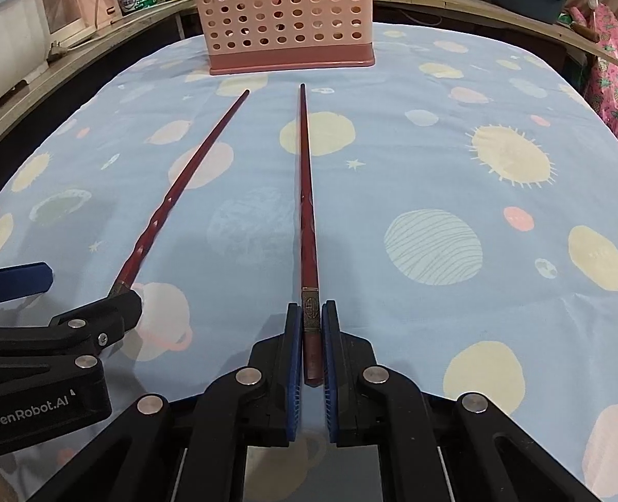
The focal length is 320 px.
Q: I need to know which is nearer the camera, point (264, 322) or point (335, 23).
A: point (264, 322)
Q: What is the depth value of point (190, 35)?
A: about 66.6cm
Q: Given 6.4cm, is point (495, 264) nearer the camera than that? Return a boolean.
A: false
